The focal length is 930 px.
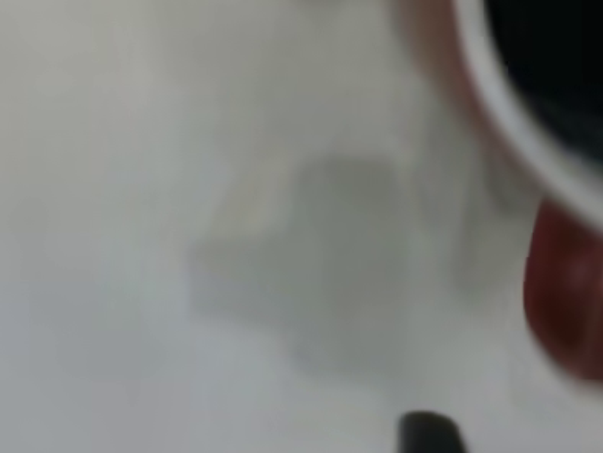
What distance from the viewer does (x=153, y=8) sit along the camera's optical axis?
0.224m

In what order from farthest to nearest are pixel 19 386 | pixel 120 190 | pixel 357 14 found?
pixel 19 386, pixel 120 190, pixel 357 14

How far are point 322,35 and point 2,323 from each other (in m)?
0.119

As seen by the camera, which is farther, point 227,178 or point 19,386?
point 19,386

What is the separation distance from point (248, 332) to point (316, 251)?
30mm

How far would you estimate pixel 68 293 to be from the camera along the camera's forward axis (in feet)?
0.832

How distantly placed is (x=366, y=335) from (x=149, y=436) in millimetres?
71

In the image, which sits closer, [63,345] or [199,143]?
[199,143]

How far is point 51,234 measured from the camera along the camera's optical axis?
0.248 m

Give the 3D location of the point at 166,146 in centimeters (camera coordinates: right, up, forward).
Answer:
(-3.4, 2.0, 23.5)

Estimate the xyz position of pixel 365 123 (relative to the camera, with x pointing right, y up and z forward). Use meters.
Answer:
(0.015, 0.025, 0.228)

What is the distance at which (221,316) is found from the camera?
0.822 ft

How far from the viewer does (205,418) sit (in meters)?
0.262

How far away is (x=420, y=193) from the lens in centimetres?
23.2

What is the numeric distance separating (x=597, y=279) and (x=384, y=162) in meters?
0.080

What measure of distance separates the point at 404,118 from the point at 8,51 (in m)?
0.098

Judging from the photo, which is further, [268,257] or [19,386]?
[19,386]

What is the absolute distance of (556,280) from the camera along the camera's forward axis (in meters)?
0.163

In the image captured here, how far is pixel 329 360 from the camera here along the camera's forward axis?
25.2cm

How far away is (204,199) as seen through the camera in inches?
9.41

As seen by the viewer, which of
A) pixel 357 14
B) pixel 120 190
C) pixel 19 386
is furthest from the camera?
pixel 19 386

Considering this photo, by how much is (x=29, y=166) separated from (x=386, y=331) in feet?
0.334

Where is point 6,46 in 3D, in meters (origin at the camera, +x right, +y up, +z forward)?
(-0.072, 0.044, 0.231)
